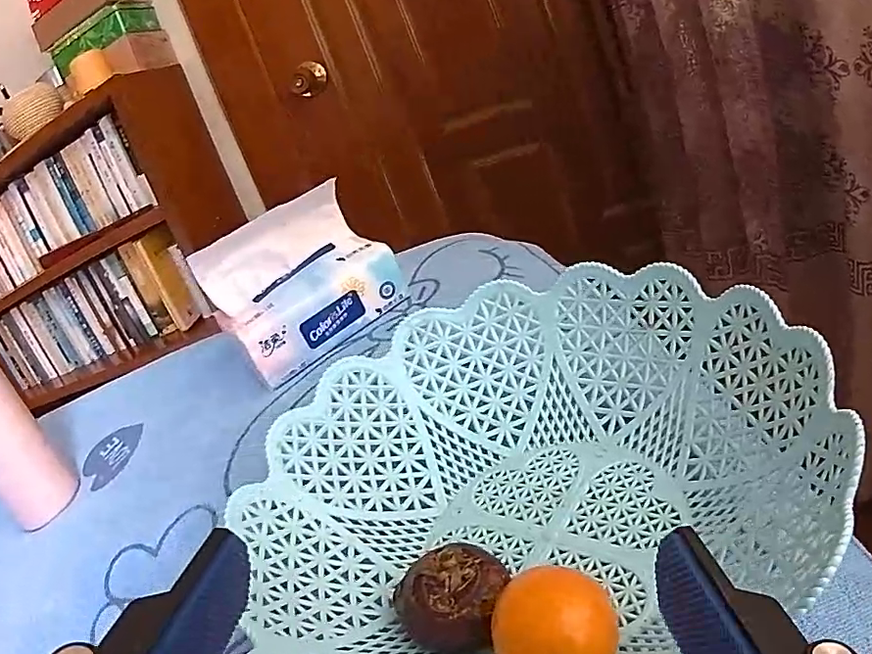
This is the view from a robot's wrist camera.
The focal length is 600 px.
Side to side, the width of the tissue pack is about 4.7 inches.
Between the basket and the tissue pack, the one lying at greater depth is the tissue pack.
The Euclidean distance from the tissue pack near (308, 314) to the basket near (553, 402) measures 7.9 inches.
